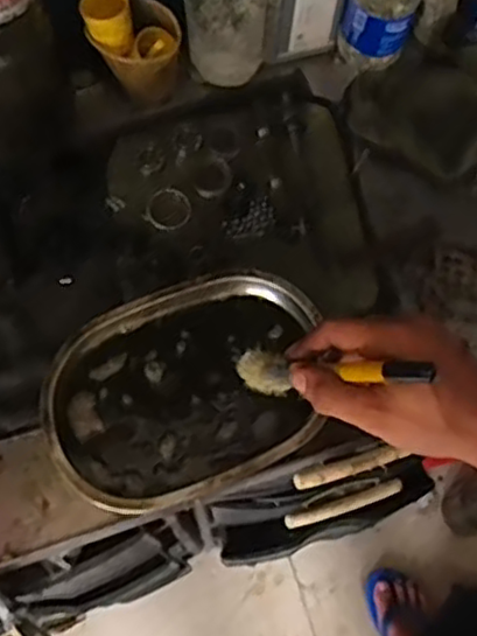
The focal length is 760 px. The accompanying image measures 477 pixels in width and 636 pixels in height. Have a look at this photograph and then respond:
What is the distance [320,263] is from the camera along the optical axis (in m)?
0.649

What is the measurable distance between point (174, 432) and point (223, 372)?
0.190 ft

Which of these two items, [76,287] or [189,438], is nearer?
[189,438]

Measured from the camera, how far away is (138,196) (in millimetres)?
668

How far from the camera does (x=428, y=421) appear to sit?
1.513 ft

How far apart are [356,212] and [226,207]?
11.7cm

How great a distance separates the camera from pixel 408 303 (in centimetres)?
64.0

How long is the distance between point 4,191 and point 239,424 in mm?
296

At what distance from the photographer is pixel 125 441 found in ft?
1.914

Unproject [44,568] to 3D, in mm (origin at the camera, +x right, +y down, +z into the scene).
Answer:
(-150, 194, 618)

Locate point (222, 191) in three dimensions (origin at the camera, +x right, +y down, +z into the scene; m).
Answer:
(-0.014, -0.111, 0.666)

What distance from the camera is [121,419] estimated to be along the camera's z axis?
0.591 meters

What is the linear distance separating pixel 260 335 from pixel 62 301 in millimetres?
169

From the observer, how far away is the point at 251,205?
66.3 cm

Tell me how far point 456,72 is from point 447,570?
977mm

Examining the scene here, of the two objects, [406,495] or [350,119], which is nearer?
[350,119]

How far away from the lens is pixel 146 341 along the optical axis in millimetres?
613

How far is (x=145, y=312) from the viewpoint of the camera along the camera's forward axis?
61.6cm

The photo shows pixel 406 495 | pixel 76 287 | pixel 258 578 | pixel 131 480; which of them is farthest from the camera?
pixel 258 578

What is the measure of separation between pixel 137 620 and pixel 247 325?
3.064 ft

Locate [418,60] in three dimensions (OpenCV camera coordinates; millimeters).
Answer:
(171, -246, 702)

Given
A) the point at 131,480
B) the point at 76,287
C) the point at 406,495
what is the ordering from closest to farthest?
the point at 131,480 → the point at 76,287 → the point at 406,495

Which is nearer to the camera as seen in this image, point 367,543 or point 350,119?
point 350,119
